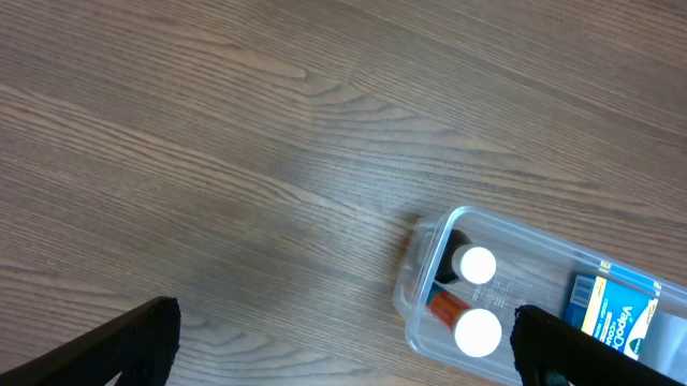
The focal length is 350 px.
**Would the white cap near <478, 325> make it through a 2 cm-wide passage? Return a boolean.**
false

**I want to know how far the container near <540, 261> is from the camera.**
about 40.7 cm

